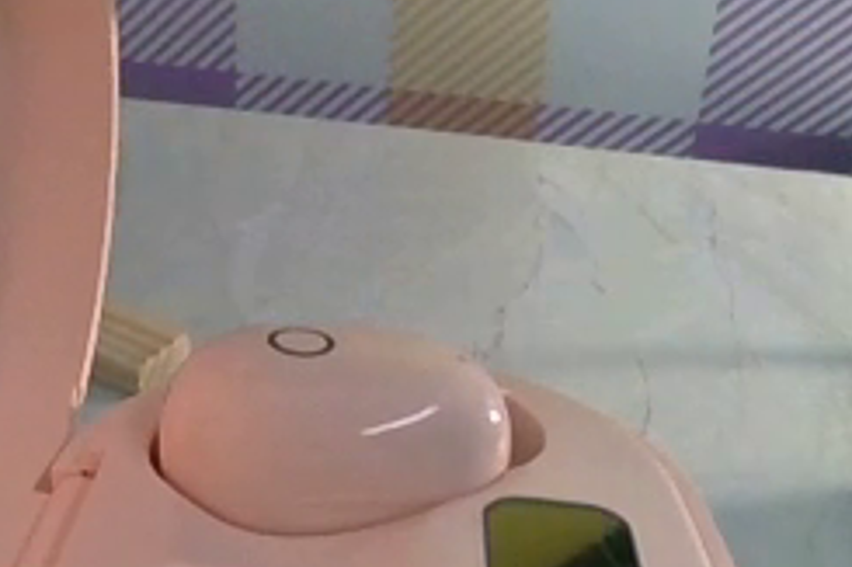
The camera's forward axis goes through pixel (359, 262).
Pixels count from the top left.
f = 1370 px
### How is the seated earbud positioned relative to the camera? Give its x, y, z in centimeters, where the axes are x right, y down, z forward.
(-0.2, 1.0, 7.9)

